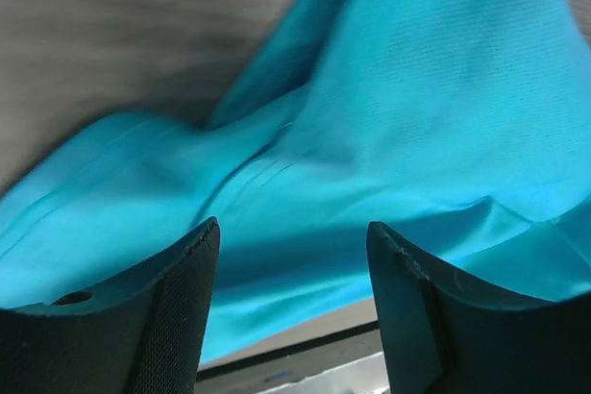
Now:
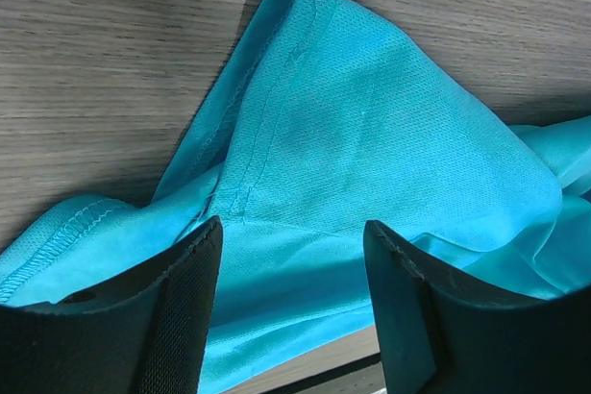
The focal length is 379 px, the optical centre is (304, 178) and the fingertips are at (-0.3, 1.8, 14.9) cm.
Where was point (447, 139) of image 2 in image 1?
[556, 85]
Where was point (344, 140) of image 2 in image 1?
[442, 75]
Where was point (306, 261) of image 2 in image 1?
[359, 216]
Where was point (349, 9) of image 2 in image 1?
out of view
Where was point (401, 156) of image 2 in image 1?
[501, 100]
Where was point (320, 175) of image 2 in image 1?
[405, 115]
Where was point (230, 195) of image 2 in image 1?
[301, 130]
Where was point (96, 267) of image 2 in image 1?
[130, 206]
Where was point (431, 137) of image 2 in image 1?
[540, 81]
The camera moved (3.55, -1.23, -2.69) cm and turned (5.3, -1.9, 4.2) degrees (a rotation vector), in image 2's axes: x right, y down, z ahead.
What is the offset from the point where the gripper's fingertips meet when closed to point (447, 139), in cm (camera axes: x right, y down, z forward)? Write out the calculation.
Same point in image 1: (556, 85)
Lens distortion: small
Corrected for the turn = (556, 85) rotated by (-5.3, 1.9, -4.2) degrees = (563, 101)
Shift in x = 563 - 447 = 116 px
Pixels from centre = 563 - 304 = 259 px
Depth = (focal length * move right - pixels from centre * move ahead) / shift = (379 * 3.55 - 259 * (-2.69)) / 116 = (1345.45 - (-696.71)) / 116 = 2042.16 / 116 = 17.6 cm
Right of the camera = (x - centre x) * depth / focal length = (447 - 304) * 17.6 / 379 = 6.6 cm
Down from the camera = (y - centre y) * depth / focal length = (139 - 178) * 17.6 / 379 = -1.8 cm
From the fingertips = (right, down, depth) - fingertips = (6.6, -1.8, 17.6) - (-0.3, 1.8, 14.9) = (6.9, -3.6, 2.7) cm
Is that point where the fingertips would close? no
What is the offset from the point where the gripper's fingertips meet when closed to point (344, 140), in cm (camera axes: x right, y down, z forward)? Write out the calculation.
Same point in image 1: (442, 75)
Lens distortion: small
Corrected for the turn = (442, 75) rotated by (-5.3, 1.9, -4.2) degrees = (447, 101)
Shift in x = 447 - 344 = 103 px
Pixels from centre = 447 - 304 = 143 px
Depth = (focal length * move right - pixels from centre * move ahead) / shift = (379 * 3.55 - 143 * (-2.69)) / 103 = (1345.45 - (-384.67)) / 103 = 1730.12 / 103 = 16.8 cm
Right of the camera = (x - centre x) * depth / focal length = (344 - 304) * 16.8 / 379 = 1.8 cm
Down from the camera = (y - centre y) * depth / focal length = (140 - 178) * 16.8 / 379 = -1.7 cm
From the fingertips = (right, down, depth) - fingertips = (1.8, -1.7, 16.8) - (-0.3, 1.8, 14.9) = (2.1, -3.5, 1.9) cm
Is that point where the fingertips would close? no
